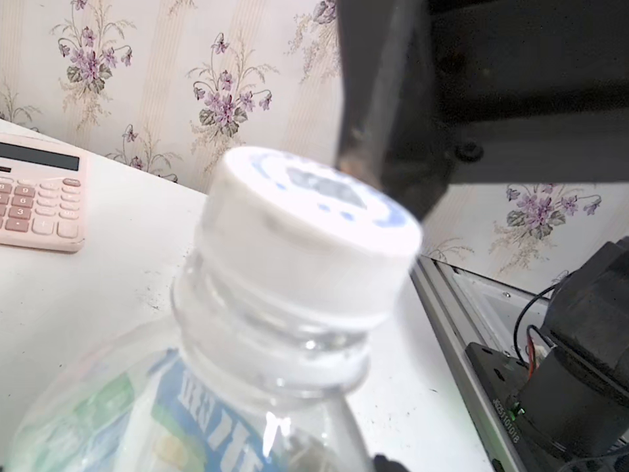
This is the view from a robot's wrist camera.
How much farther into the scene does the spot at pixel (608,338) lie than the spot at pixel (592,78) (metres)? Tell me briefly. Around 0.235 meters deeper.
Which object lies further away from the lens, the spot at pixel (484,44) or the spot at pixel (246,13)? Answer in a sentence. The spot at pixel (246,13), it's more distant.
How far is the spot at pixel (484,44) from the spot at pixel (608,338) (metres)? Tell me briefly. Close to 0.304 meters.
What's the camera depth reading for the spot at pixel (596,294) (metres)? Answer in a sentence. It's 0.391 meters away.
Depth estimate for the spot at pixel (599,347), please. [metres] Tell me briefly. 0.376 meters, roughly.
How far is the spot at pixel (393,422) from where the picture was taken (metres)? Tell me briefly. Close to 0.363 meters.
